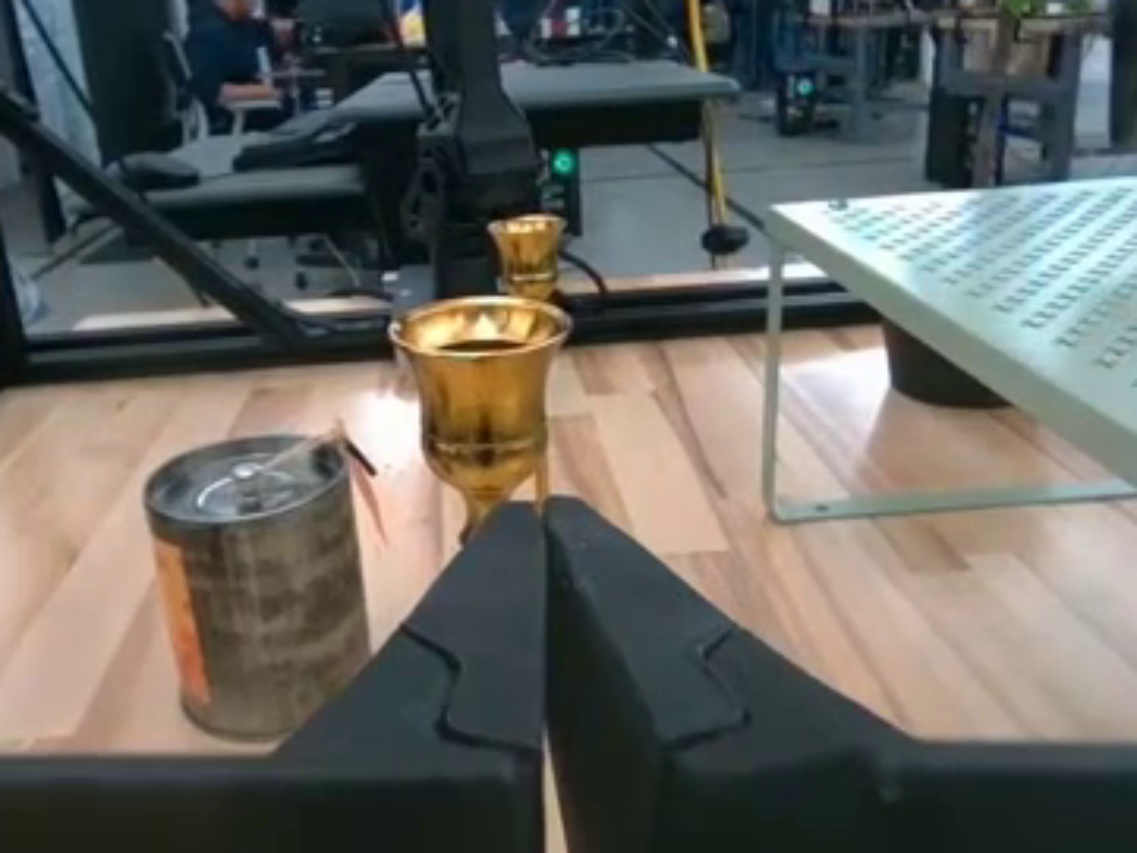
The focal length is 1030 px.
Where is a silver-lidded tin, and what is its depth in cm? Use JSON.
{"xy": [250, 514], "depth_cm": 34.5}
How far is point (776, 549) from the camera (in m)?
0.47
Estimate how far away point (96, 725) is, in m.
0.39
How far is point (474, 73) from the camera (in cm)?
69.6
